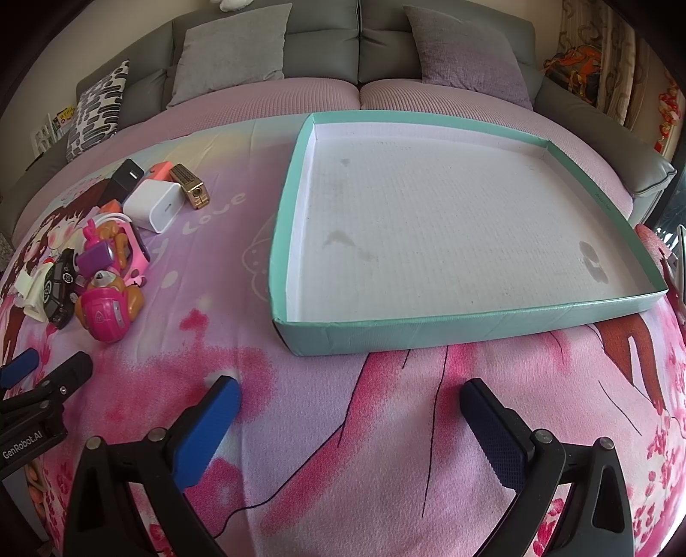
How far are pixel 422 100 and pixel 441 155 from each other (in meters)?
0.314

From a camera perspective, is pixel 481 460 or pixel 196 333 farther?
pixel 196 333

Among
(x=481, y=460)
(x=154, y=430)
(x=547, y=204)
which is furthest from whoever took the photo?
(x=547, y=204)

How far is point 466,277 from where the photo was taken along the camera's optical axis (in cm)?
13.1

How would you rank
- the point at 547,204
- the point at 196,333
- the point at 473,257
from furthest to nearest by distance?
1. the point at 547,204
2. the point at 473,257
3. the point at 196,333

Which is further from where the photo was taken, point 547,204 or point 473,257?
point 547,204

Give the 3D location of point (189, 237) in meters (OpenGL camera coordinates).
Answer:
(-0.112, 0.046, -0.159)

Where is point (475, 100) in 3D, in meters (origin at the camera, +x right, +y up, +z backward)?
(0.292, 0.462, -0.418)

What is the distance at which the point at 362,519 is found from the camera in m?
0.074

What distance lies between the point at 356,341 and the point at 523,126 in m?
0.591

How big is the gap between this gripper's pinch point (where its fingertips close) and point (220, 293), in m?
0.081

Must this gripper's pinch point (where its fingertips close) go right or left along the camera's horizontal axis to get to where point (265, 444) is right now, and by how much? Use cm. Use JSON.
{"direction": "left", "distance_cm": 3.4}

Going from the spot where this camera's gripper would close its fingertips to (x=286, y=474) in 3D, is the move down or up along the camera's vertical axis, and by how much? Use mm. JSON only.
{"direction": "down", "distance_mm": 30}

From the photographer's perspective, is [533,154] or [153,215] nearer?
[153,215]

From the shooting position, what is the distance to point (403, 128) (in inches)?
8.74

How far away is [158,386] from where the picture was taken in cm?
10.1

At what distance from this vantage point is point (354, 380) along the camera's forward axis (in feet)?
0.349

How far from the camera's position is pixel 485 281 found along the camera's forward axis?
12.9 centimetres

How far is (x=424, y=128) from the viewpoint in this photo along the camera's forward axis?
22.1 centimetres

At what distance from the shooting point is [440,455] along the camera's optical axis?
0.285 ft

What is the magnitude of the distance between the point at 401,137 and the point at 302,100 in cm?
29.7

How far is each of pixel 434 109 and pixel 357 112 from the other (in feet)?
0.906

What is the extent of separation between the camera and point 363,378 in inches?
4.20

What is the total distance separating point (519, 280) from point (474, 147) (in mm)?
186

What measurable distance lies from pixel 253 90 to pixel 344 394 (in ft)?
2.315

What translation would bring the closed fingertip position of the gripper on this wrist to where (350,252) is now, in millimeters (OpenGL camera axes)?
(0, 64, -13)

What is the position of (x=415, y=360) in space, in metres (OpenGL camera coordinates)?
(0.030, -0.025, -0.110)
